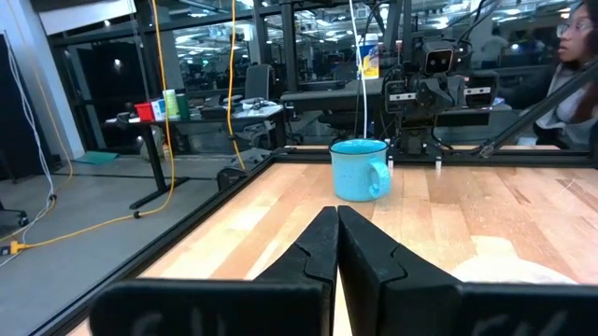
Set the gripper width for the mug at x=360, y=168: how wide is it? No need to be exact. approximately 0.10 metres
Give the depth of the mug at x=360, y=168 relative to the camera. No need to be exact. approximately 0.52 metres
